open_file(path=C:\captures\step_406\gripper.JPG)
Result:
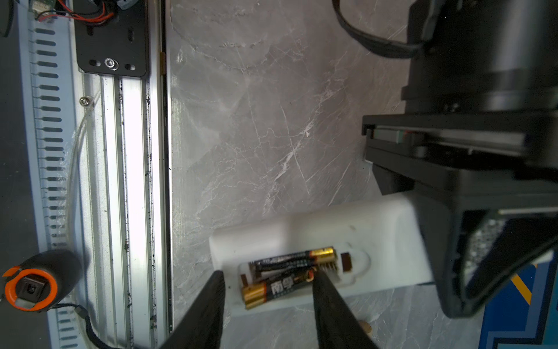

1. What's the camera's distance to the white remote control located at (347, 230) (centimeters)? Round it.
10
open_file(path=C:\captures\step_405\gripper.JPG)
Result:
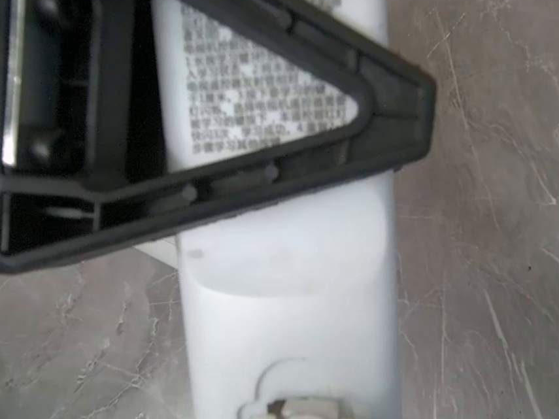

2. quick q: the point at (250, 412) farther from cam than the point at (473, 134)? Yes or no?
No
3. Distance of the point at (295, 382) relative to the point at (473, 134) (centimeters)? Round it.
23
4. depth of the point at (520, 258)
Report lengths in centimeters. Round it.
25
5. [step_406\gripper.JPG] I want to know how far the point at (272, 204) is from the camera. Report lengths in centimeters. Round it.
31
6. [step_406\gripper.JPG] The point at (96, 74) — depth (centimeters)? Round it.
23
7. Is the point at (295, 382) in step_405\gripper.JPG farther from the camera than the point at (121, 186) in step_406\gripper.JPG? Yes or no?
No
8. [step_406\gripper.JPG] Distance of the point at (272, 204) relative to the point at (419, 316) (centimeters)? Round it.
42
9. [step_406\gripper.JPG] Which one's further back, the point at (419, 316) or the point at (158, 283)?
point at (419, 316)
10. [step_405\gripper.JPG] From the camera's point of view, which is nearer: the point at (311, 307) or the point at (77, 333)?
point at (311, 307)
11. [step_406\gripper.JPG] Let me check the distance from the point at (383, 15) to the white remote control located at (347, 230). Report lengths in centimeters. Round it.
38
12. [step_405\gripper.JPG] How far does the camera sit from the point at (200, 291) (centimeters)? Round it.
9
